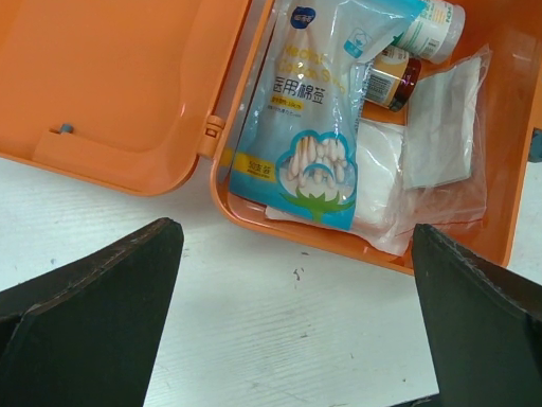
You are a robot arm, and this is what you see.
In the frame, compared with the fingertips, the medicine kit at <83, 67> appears higher.
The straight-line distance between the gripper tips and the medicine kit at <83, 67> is 17 cm.
